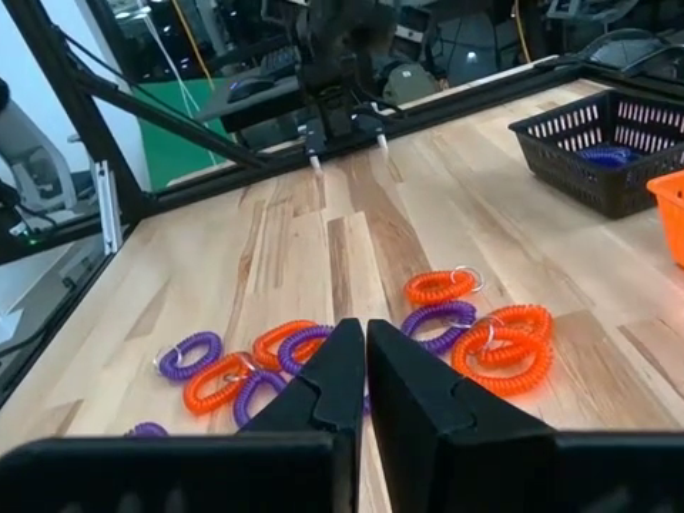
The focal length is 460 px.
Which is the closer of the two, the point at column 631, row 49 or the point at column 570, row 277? the point at column 570, row 277
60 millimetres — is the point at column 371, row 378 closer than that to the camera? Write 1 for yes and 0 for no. 0
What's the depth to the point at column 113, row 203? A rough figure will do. ~694 millimetres
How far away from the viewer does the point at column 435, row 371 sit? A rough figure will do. ~77 millimetres
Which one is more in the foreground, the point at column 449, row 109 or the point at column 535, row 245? the point at column 535, row 245
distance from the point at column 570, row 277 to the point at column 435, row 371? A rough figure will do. ~297 millimetres
